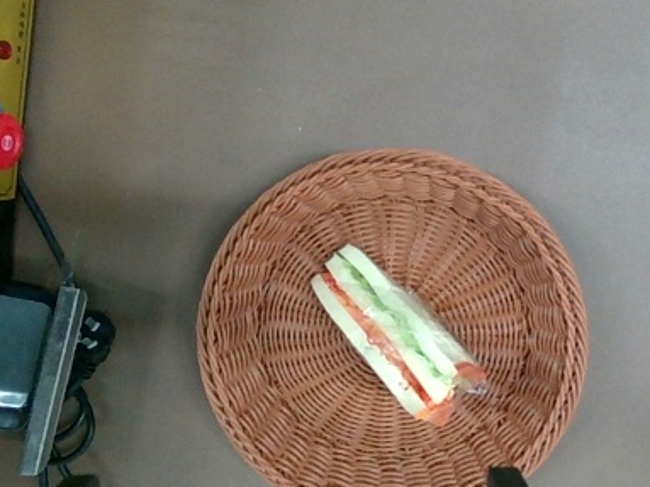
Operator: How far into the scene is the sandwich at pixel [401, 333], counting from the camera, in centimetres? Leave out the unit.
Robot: 43.9
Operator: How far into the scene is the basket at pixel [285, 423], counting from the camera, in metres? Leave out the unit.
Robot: 0.548
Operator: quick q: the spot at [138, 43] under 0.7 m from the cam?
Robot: Yes
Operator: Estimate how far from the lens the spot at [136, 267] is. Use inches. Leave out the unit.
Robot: 22.4
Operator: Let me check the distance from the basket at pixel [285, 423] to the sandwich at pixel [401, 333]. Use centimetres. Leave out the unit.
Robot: 16.3
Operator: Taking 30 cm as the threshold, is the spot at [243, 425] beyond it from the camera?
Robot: Yes
